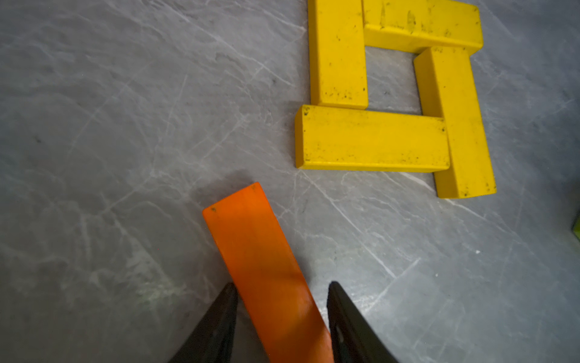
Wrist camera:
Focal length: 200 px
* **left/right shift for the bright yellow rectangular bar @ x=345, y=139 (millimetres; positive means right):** 32
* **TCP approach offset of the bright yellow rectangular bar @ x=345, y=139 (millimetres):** 42
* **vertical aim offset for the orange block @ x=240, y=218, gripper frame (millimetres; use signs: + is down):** -30
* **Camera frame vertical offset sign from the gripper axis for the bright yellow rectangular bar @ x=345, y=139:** up
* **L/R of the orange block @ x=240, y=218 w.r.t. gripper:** left
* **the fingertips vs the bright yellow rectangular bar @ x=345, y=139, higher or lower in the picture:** lower
